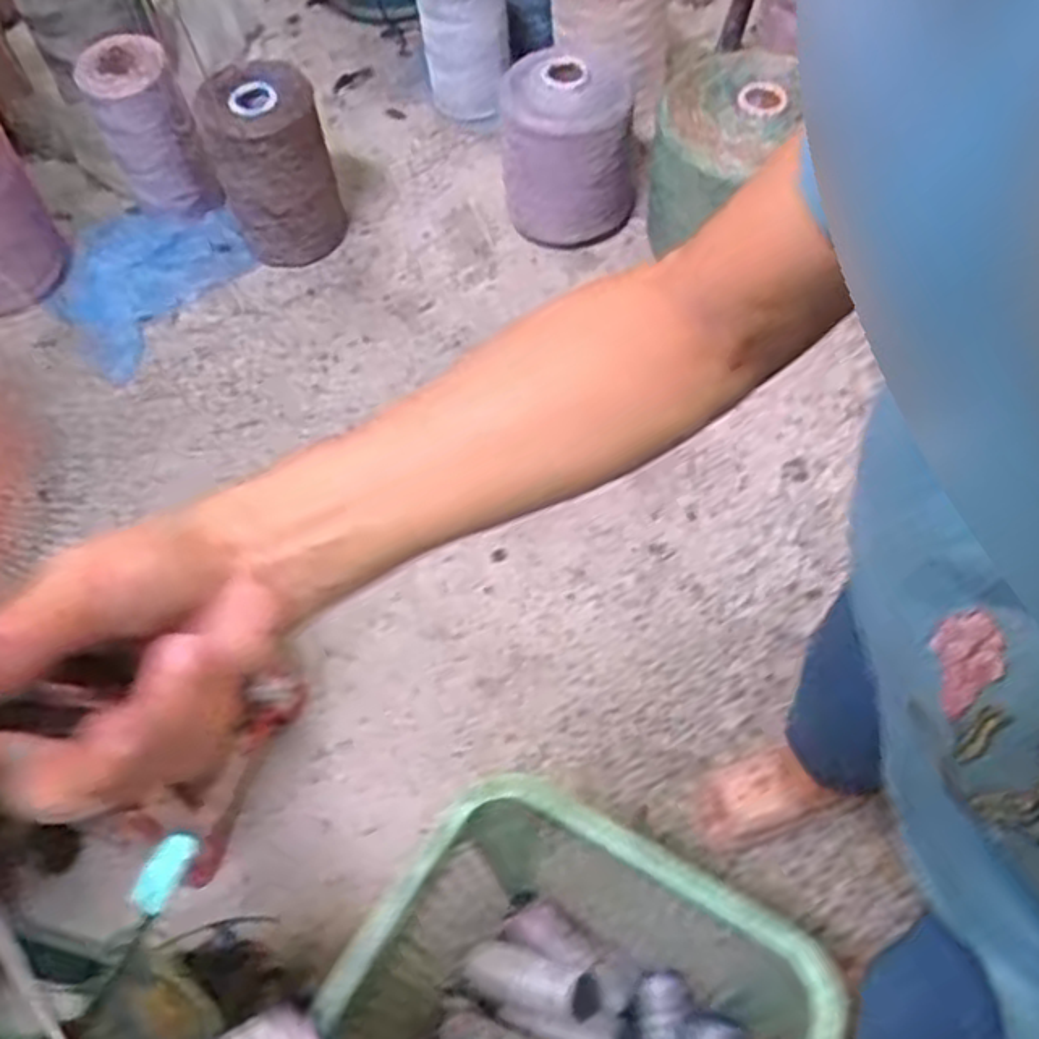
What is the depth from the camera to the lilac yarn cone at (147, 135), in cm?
168.4
